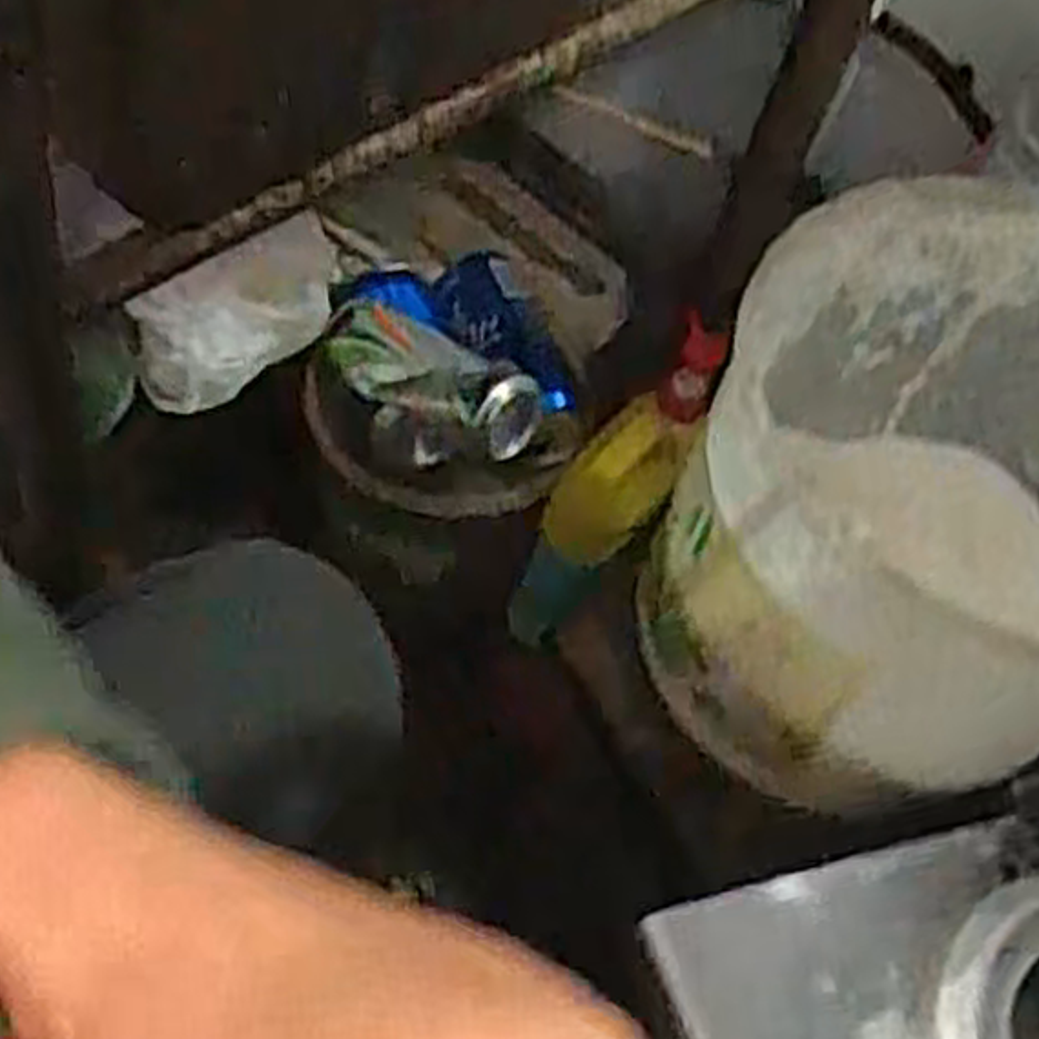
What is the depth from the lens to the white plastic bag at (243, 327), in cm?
91.5
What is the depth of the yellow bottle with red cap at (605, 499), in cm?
95.9
